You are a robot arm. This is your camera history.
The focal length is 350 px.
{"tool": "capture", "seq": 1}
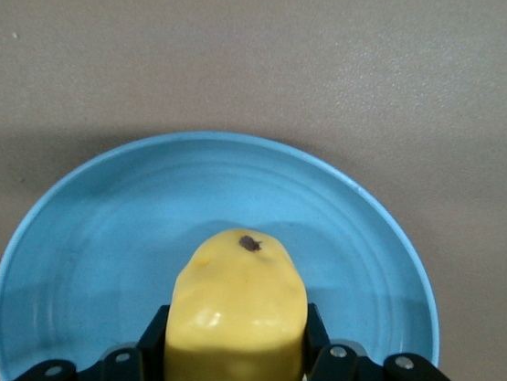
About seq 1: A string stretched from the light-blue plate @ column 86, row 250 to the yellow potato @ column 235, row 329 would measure 9 cm.
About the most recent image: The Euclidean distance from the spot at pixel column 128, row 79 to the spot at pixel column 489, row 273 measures 19 cm.
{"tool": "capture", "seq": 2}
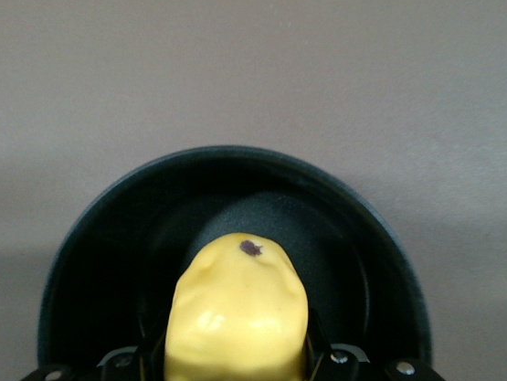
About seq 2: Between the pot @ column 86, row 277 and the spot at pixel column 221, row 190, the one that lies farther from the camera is the spot at pixel column 221, row 190.
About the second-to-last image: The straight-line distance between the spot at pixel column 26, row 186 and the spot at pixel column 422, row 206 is 19 cm.
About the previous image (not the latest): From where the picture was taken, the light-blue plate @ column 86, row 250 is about 17 cm away.
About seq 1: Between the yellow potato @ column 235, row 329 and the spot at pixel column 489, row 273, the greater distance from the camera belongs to the spot at pixel column 489, row 273.
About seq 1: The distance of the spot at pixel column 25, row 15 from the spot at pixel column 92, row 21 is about 3 cm.
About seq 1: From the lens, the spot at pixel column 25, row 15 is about 16 cm away.
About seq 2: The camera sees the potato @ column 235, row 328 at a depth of 11 cm.
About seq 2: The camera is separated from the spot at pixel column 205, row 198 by 22 cm.
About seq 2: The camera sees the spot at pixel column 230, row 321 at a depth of 11 cm.
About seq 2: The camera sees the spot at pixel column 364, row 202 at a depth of 15 cm.
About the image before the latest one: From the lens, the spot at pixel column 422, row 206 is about 16 cm away.
